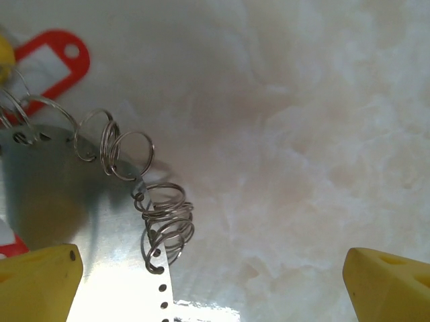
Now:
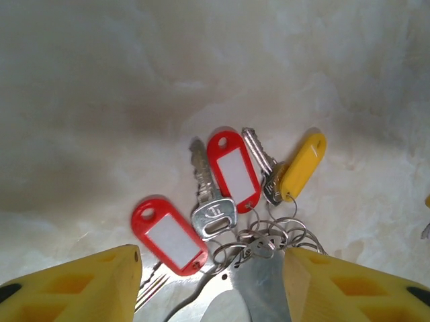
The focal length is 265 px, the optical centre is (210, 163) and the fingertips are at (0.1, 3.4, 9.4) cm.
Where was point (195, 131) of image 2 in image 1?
[277, 126]
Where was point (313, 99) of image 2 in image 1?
[373, 116]
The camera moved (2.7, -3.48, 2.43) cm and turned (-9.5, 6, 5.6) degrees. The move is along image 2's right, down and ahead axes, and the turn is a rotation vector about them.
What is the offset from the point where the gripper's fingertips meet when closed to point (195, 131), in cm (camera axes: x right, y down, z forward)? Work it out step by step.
In image 1: (277, 126)
Lens distortion: small
Corrected for the turn = (277, 126) rotated by (9.5, -6, -5.6) degrees = (244, 76)
Parallax in y = 76 − 131 = -55 px
Pixels from centre = 76 − 163 = -87 px
Depth = (focal length × move down − pixels from centre × move ahead) ÷ parallax = (265 × (-3.48) − (-87) × 2.43) ÷ (-55) = (-922.2 − (-211.41)) ÷ (-55) = -710.79 ÷ (-55) = 12.9 cm
Right of the camera = (x − centre x) × depth ÷ focal length = (195 − 210) × 12.9 ÷ 265 = -0.7 cm
Down from the camera = (y − centre y) × depth ÷ focal length = (131 − 163) × 12.9 ÷ 265 = -1.6 cm
Offset = (right, down, depth) − fingertips = (-0.7, -1.6, 12.9) − (0.1, 3.4, 9.4) = (-0.8, -5.0, 3.5) cm
Between the fingers? no
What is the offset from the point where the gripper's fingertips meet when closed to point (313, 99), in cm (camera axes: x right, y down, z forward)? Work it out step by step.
In image 1: (373, 116)
Lens distortion: small
Corrected for the turn = (373, 116) rotated by (9.5, -6, -5.6) degrees = (336, 58)
Parallax in y = 58 − 99 = -41 px
Pixels from centre = 58 − 163 = -105 px
Depth = (focal length × move down − pixels from centre × move ahead) ÷ parallax = (265 × (-3.48) − (-105) × 2.43) ÷ (-41) = (-922.2 − (-255.15)) ÷ (-41) = -667.05 ÷ (-41) = 16.3 cm
Right of the camera = (x − centre x) × depth ÷ focal length = (313 − 210) × 16.3 ÷ 265 = 6.3 cm
Down from the camera = (y − centre y) × depth ÷ focal length = (99 − 163) × 16.3 ÷ 265 = -3.9 cm
Offset = (right, down, depth) − fingertips = (6.3, -3.9, 16.3) − (0.1, 3.4, 9.4) = (6.2, -7.3, 6.9) cm
Between the fingers? no
